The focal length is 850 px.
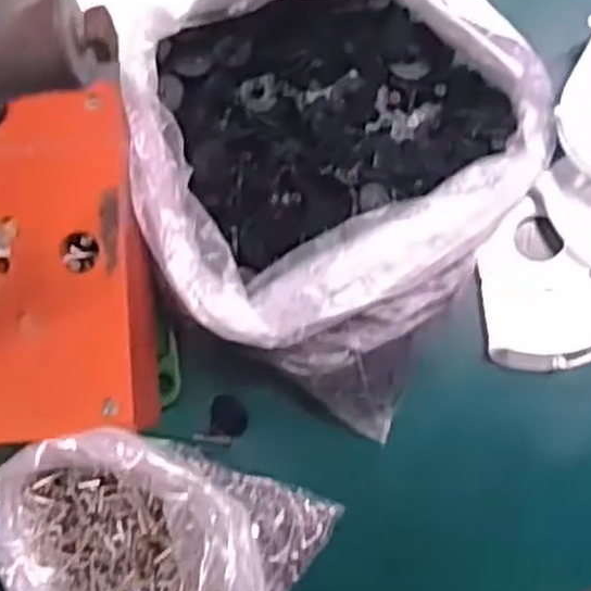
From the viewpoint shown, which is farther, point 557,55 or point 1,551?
point 557,55

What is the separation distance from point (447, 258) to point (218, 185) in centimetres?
11.4

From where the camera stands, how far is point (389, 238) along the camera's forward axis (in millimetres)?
376

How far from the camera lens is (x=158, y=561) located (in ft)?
1.173

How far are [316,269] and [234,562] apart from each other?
0.128m

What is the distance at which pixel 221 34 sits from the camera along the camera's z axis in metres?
0.413

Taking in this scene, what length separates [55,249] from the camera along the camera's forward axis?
0.366 meters

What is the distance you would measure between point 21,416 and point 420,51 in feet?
0.811

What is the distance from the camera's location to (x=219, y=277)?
14.66 inches

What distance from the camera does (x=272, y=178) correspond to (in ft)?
1.347

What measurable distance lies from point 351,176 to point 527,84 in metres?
0.090

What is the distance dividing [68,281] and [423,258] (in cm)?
15.3

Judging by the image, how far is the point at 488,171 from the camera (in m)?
0.385

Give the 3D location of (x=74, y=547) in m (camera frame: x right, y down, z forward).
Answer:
(-0.093, 0.106, 0.361)

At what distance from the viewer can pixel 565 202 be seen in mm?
407

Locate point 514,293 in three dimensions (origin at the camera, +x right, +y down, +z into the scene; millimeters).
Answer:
(102, -1, 398)

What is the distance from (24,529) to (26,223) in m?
0.131

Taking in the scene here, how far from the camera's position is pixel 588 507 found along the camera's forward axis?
15.62 inches

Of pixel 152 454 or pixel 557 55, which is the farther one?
pixel 557 55

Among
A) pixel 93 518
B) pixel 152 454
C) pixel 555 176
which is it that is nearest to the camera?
pixel 152 454

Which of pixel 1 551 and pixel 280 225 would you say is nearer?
pixel 1 551

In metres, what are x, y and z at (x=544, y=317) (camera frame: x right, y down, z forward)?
(0.115, 0.010, 0.395)

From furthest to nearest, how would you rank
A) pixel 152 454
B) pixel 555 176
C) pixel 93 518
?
pixel 555 176 > pixel 93 518 > pixel 152 454
